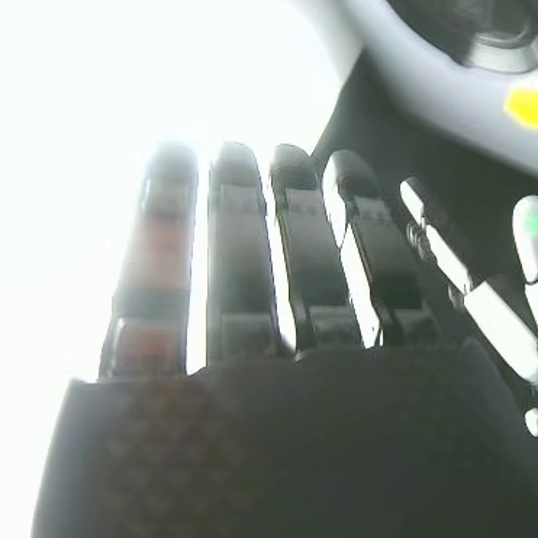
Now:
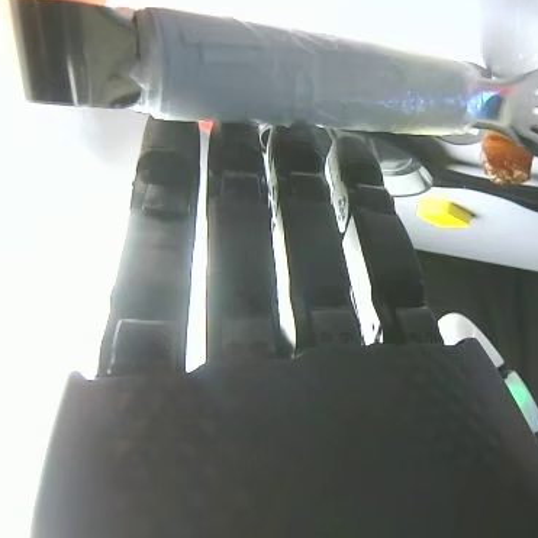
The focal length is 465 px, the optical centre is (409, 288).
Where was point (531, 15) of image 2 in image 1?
out of view
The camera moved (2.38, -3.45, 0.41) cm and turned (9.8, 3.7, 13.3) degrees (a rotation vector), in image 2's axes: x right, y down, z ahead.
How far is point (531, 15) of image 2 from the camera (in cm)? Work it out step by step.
In image 1: out of view, so can't triangulate
Depth: about 22.1 cm
